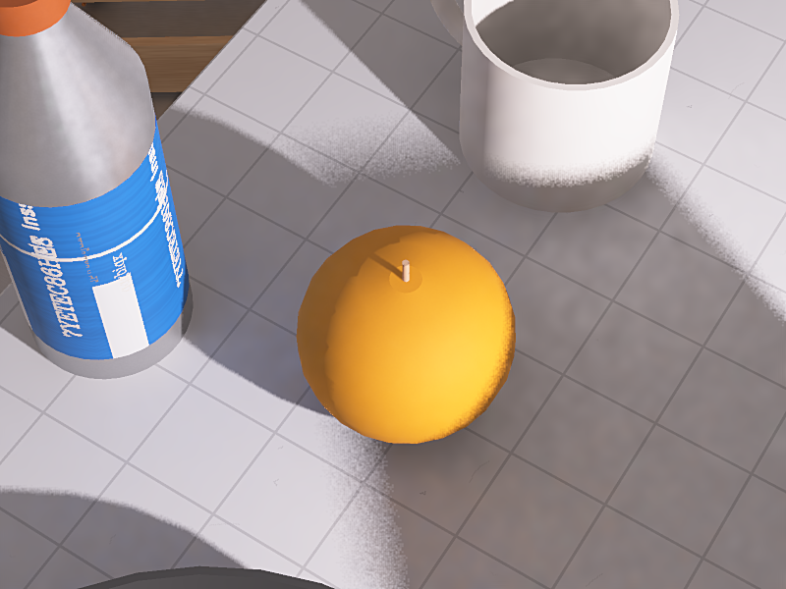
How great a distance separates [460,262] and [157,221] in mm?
109

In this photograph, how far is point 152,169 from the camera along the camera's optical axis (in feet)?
1.874

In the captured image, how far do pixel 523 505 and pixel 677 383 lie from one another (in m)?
0.081

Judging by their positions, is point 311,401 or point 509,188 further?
point 509,188

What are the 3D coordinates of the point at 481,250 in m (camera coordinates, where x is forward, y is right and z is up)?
(0.678, 0.036, 0.018)

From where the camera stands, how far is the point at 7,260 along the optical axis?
0.600 m

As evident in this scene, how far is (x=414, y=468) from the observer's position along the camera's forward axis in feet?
2.049

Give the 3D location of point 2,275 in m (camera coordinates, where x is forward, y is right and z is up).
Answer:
(1.695, -0.400, 0.020)

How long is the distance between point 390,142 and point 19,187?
207 mm

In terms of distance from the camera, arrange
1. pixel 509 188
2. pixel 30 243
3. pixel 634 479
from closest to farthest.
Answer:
1. pixel 30 243
2. pixel 634 479
3. pixel 509 188

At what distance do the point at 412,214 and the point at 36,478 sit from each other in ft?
0.613

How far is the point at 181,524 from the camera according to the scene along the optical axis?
0.613 m

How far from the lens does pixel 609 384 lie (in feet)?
2.111

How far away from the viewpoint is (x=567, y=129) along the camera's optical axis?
0.642 m

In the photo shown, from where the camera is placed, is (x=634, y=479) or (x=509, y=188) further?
(x=509, y=188)

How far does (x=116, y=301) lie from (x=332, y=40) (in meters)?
0.194

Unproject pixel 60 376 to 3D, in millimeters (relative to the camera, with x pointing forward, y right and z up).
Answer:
(648, -130, -32)

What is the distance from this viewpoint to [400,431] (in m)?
0.592

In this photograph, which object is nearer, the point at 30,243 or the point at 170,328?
the point at 30,243

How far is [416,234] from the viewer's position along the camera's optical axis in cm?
59.9

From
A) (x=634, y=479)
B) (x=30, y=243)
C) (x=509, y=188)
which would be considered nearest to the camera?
(x=30, y=243)

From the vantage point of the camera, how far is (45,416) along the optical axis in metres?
0.638

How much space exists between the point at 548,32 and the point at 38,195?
0.262m
